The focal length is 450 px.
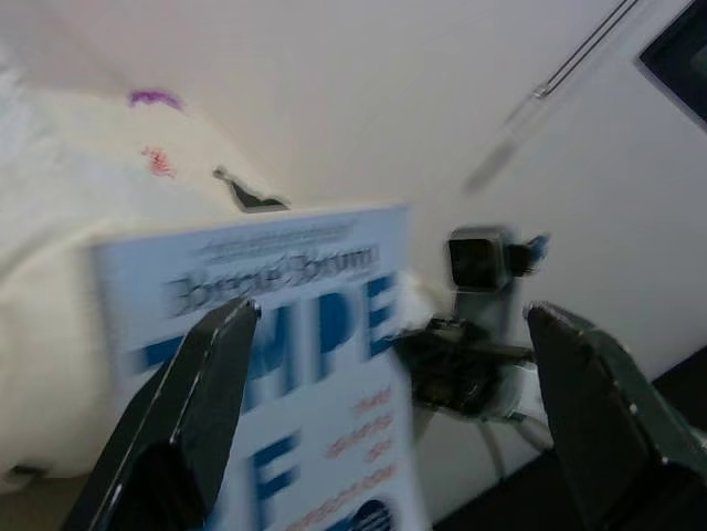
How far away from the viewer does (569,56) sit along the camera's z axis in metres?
0.77

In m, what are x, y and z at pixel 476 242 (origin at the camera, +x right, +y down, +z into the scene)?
(0.083, -0.017, 0.318)

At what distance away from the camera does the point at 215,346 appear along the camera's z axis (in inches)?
3.28

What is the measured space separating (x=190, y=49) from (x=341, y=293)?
0.83 metres

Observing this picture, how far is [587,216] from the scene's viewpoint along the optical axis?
2.717 feet

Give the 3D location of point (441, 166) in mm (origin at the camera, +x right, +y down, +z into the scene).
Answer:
(156, -189, 854)

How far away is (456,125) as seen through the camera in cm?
83.4

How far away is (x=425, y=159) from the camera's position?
33.62 inches

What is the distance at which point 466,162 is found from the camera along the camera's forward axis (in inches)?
33.23

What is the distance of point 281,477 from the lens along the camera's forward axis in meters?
0.19

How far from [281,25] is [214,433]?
890 mm

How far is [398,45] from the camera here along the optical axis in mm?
818

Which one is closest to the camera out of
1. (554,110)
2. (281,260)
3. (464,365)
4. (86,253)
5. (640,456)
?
(640,456)

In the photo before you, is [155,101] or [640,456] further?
[155,101]

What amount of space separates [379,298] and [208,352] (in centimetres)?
15.0

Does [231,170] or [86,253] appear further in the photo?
[231,170]

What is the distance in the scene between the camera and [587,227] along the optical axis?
0.83m

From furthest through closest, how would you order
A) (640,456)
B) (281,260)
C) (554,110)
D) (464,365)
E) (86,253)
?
1. (554,110)
2. (464,365)
3. (281,260)
4. (86,253)
5. (640,456)

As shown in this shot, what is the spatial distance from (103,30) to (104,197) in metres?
0.56

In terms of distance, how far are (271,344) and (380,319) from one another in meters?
0.07

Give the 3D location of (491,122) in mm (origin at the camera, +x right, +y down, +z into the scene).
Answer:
(241, -263, 820)

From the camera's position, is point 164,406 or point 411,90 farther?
point 411,90

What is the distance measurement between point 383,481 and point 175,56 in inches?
34.98
